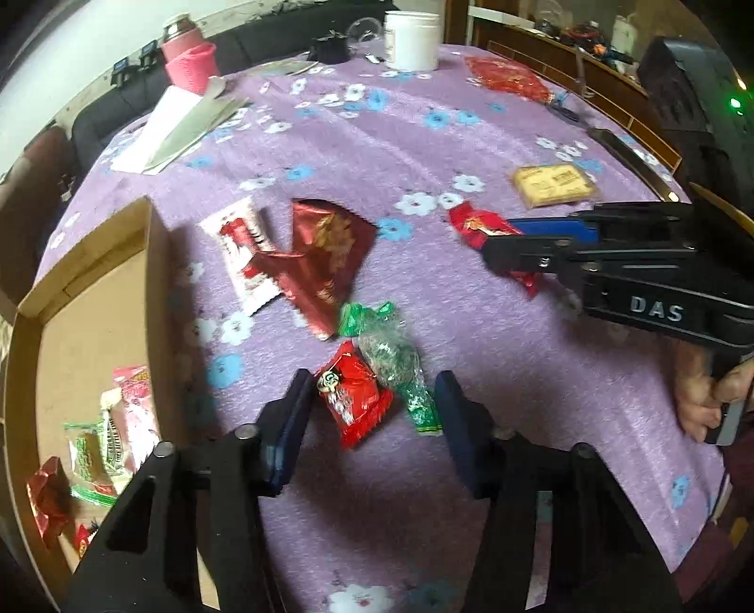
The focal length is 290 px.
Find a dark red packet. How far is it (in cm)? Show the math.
Location: (347, 384)
Edges: (329, 409), (374, 374)
Apparent span = √((374 − 329)² + (409 − 374)²) = 57 px
True span ≈ 2.3 cm
Distance = focal length × true span ÷ apparent span = 290 × 2.3 ÷ 57 = 11.7 cm
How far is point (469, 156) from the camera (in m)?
0.211
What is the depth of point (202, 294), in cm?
15.1
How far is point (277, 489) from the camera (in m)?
0.066
